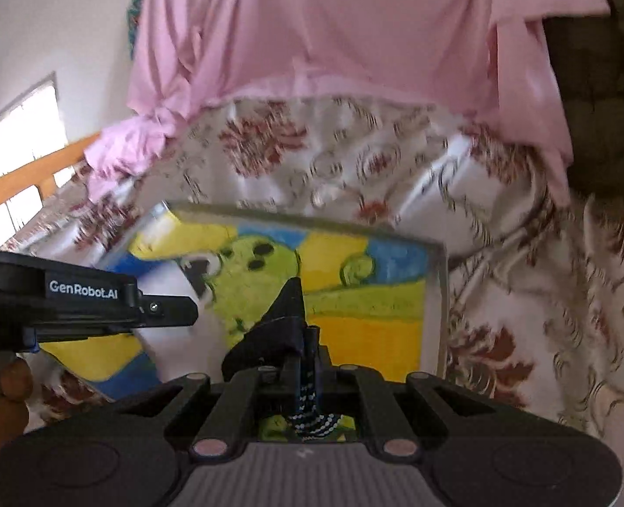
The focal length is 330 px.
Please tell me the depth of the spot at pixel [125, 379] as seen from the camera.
about 23.9 centimetres
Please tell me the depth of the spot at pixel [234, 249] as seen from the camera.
about 36.4 centimetres
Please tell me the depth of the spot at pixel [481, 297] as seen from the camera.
about 30.8 centimetres
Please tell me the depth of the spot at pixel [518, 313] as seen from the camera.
about 28.0 centimetres
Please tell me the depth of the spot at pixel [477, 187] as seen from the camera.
about 37.5 centimetres
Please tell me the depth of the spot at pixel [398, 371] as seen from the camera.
about 24.2 centimetres
